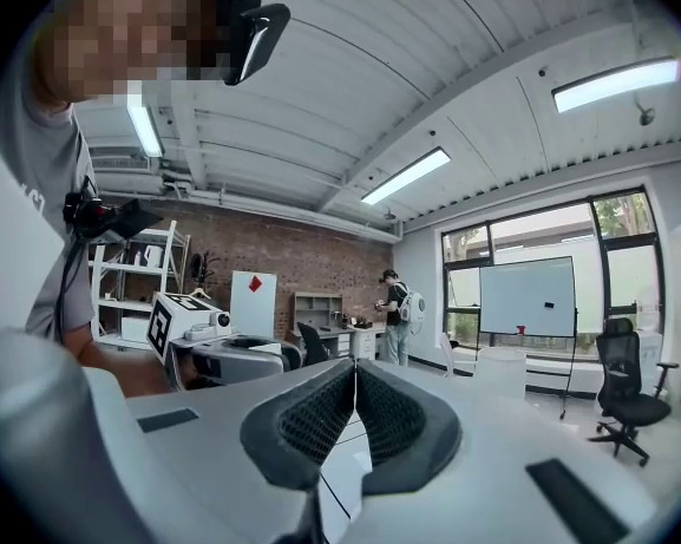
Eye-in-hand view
How far apart are the point at column 457, row 244 and the point at column 433, row 302 in real space, point to point, in feet? Leave out the unit. 4
Taking depth into account, what's the distance between the point at column 426, row 142 and the point at column 289, row 194, in feet? Leave out the unit. 7
So which is further, the point at column 234, row 178 or the point at column 433, row 302? point at column 433, row 302
When you look at this photo, can you tell me which of the two, the point at column 457, row 244 or the point at column 201, row 221, is positioned farther away from the camera that took it? point at column 457, row 244
How far from the camera would you say the point at column 289, row 194 is, in feet? Leave out the unit. 9
Does the point at column 510, row 293 lie beyond 11 ft of the camera? Yes or no? no
What's the range from the camera to the point at column 426, row 142, in feet? Leave out the unit. 5
